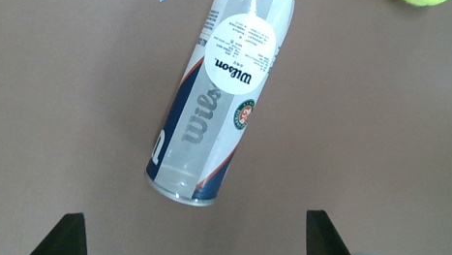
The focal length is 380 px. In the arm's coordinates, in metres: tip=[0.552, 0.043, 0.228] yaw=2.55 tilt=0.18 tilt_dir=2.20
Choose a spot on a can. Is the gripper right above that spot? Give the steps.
Can: at (250, 16)
Where the gripper would land: (173, 112)
Offset right in the picture ≈ 0.067 m
Offset up in the picture ≈ 0.085 m
Picture right, in the arm's axes = (cos(yaw), sin(yaw)) = (cos(2.55), sin(2.55)) = (-0.830, 0.558)
Picture up, in the arm's axes = (-sin(yaw), cos(yaw)) = (-0.558, -0.830)
Move = offset right × picture right + offset up × picture up = 0.067 × (-0.830, 0.558) + 0.085 × (-0.558, -0.830) = (-0.103, -0.033) m
Goal = tip + move = (0.552, 0.043) + (-0.103, -0.033) = (0.449, 0.010) m
Distance to move = √((-0.103)² + (-0.033)²) = 0.108 m
Lined up (within 0.02 m)? 0.108 ≥ 0.02, so no
